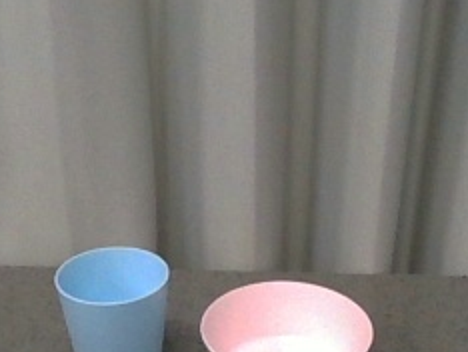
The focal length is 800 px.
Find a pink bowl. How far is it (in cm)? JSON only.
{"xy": [289, 341], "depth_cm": 61.2}
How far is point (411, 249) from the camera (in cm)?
73.7
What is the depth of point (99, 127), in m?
0.650
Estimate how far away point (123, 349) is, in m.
0.535
